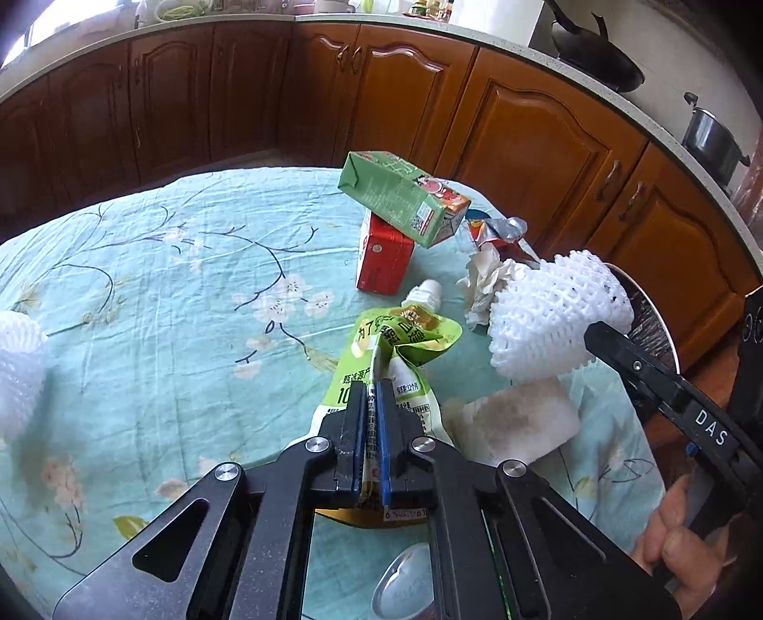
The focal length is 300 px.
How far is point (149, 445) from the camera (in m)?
0.11
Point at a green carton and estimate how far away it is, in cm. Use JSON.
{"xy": [401, 201], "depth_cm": 18.1}
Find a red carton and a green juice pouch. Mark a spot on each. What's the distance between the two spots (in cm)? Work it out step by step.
Red carton: at (382, 263), depth ≈ 19.5 cm
Green juice pouch: at (406, 334), depth ≈ 14.0 cm
Gap across the image ≈ 4.5 cm
Depth gap = 19.5 − 14.0 = 5.5 cm
Straight-line distance = √(gap across the image² + depth gap²) = √(4.5² + 5.5²) = 7.1 cm
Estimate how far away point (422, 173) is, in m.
0.20
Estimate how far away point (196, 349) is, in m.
0.15
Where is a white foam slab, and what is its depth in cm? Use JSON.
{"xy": [520, 420], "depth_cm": 14.0}
